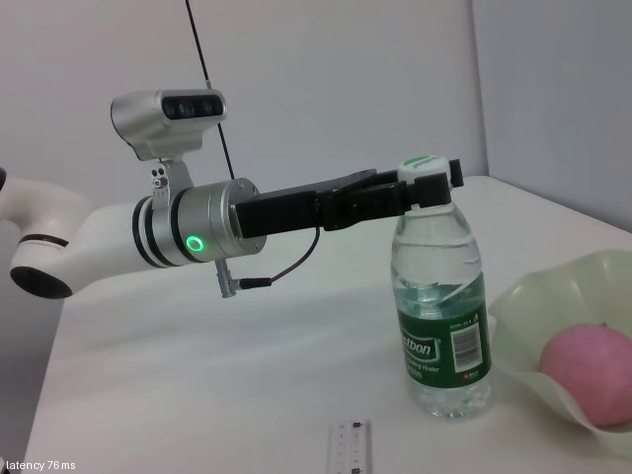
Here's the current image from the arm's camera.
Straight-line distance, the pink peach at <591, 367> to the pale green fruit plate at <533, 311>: 0.091 m.
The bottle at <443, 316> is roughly 0.056 m across.
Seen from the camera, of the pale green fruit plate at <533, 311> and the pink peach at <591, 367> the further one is the pale green fruit plate.
